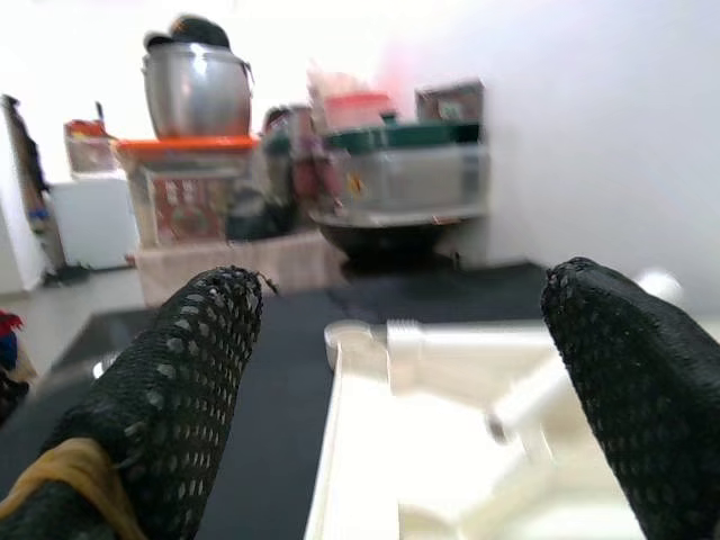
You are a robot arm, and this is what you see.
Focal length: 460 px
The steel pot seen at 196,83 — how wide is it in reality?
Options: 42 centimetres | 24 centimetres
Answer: 24 centimetres
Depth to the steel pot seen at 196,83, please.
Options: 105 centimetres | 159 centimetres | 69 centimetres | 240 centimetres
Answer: 105 centimetres
